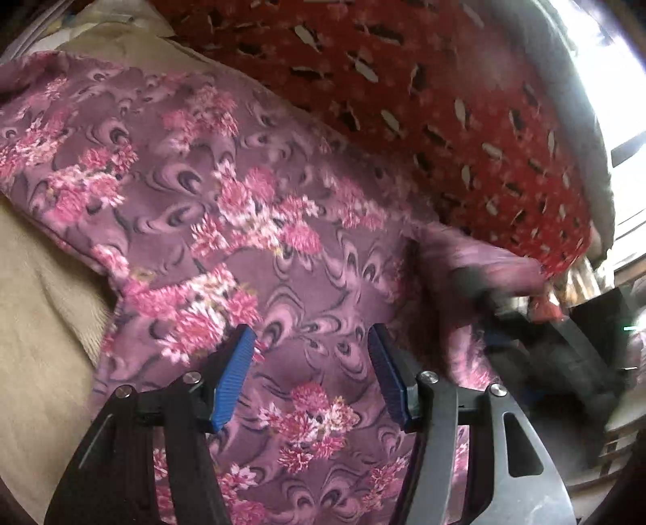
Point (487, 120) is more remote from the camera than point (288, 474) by 13.5 cm.
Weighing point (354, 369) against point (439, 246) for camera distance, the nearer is point (354, 369).
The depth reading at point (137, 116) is 11.1 cm.
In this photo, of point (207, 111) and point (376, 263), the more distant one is point (376, 263).
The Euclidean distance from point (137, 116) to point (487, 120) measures 38.2 cm.
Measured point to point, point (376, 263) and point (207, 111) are 17.0 cm apart.
